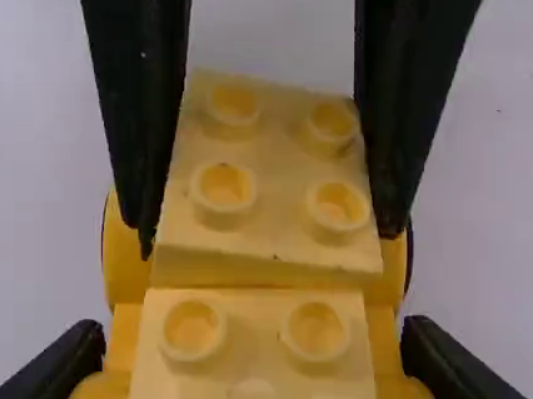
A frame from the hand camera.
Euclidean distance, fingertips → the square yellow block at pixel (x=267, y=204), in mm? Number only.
37

